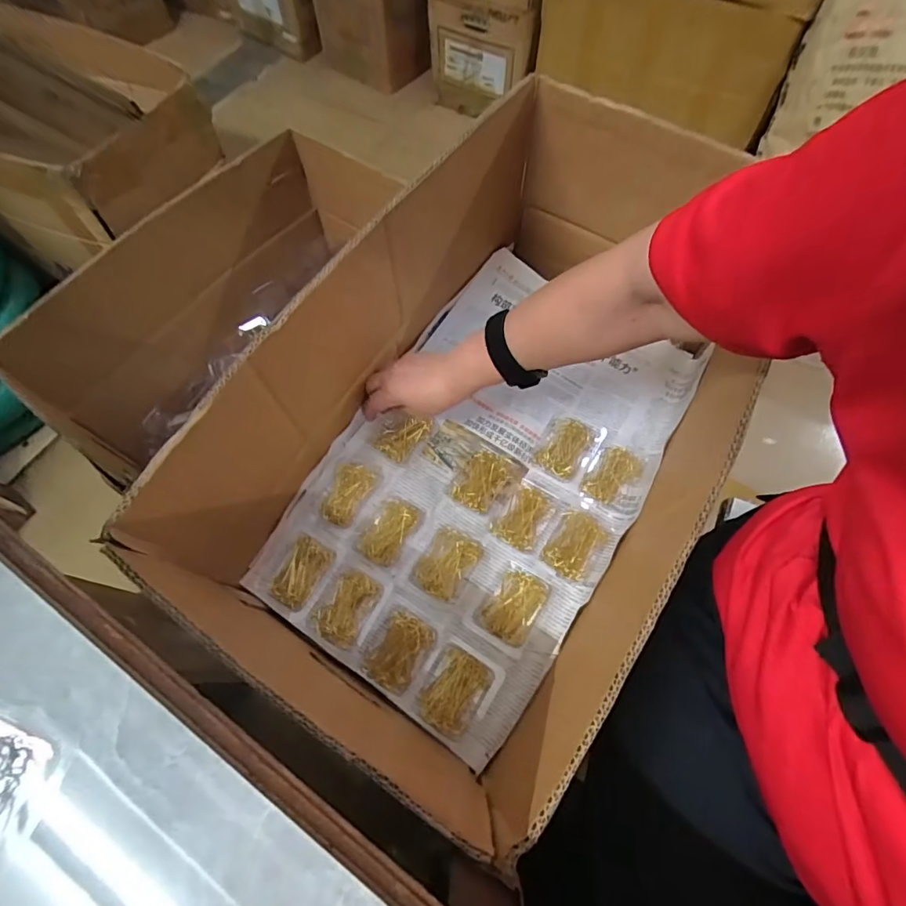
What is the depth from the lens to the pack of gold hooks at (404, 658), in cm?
49.2
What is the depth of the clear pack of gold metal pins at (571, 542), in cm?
53.7
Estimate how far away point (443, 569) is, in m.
0.52
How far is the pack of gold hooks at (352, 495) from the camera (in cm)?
56.4
